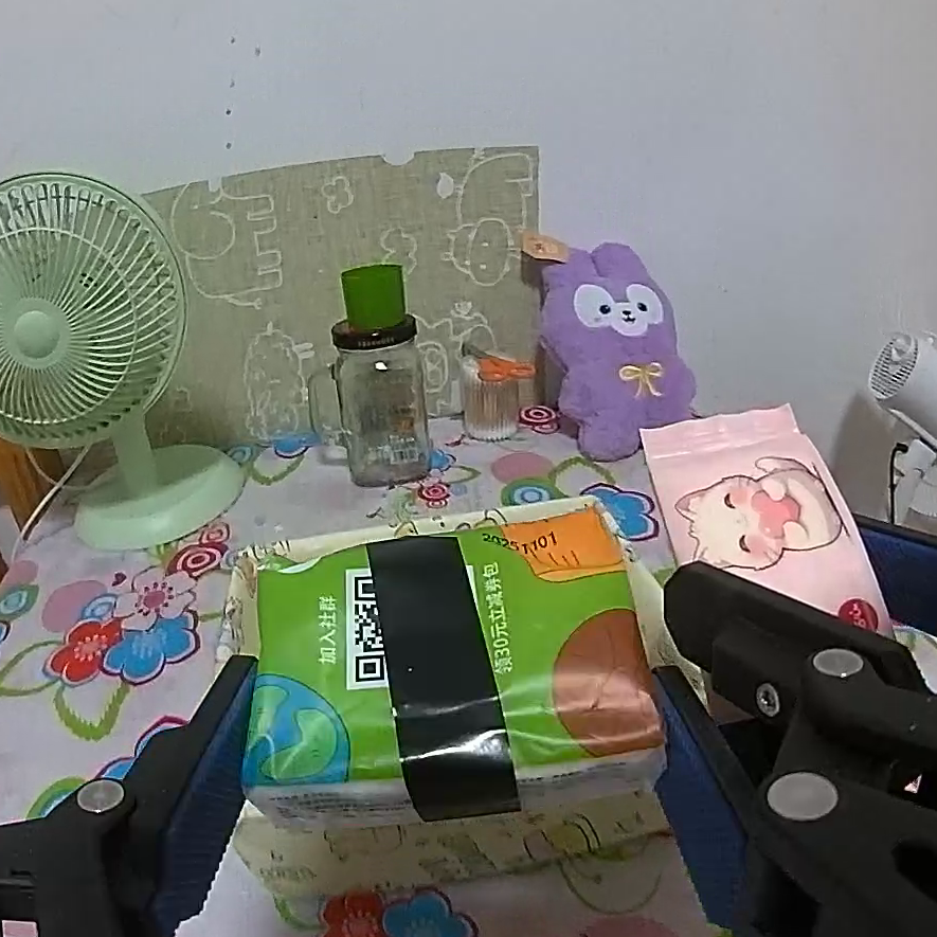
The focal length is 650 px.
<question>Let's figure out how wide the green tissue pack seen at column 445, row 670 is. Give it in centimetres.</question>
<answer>6.8 centimeters</answer>
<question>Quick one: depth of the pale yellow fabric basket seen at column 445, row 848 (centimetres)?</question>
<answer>23.7 centimeters</answer>
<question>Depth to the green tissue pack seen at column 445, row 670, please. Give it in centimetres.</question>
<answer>10.8 centimeters</answer>
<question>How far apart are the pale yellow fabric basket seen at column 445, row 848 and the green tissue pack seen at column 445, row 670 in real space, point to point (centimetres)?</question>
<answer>17.0 centimeters</answer>
